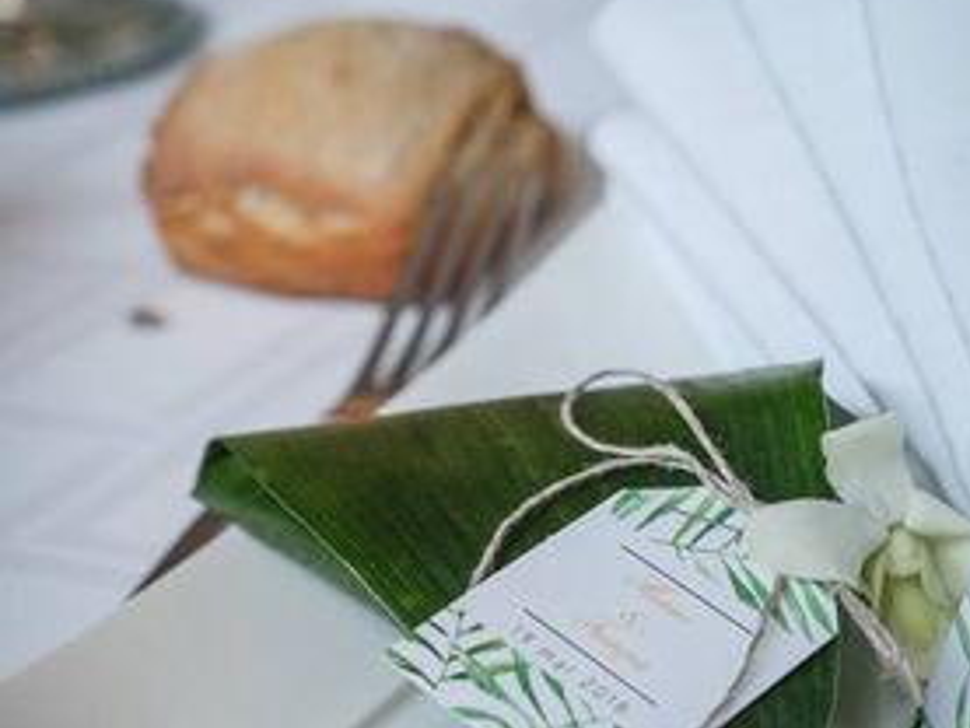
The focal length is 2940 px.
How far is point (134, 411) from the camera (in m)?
0.626
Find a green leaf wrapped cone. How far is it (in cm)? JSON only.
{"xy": [456, 502], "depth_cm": 48.8}
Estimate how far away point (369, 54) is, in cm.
66.1
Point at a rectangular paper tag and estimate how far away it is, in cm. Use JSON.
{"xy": [618, 642], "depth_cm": 45.8}
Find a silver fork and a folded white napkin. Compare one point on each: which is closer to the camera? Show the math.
Silver fork: pixel (428, 302), depth ≈ 62.0 cm
Folded white napkin: pixel (835, 82), depth ≈ 55.2 cm
Depths: 55.2 < 62.0
Closer to the camera: folded white napkin
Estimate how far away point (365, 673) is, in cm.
47.5
